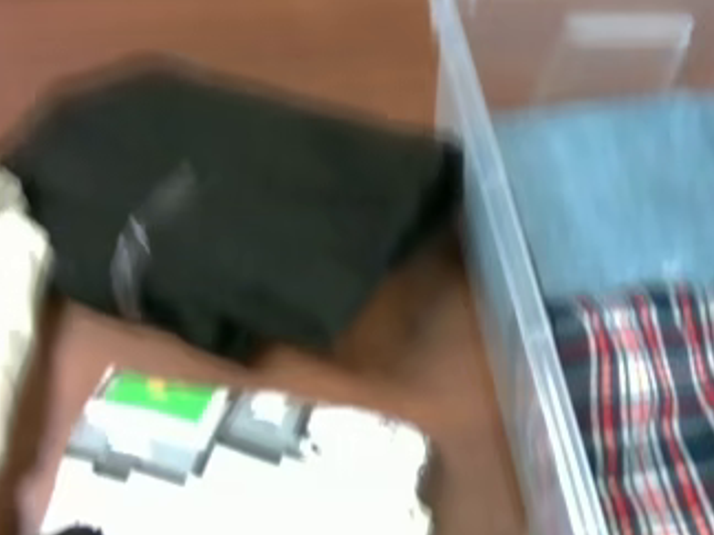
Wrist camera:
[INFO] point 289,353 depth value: 44.9 cm
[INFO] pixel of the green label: 161,397
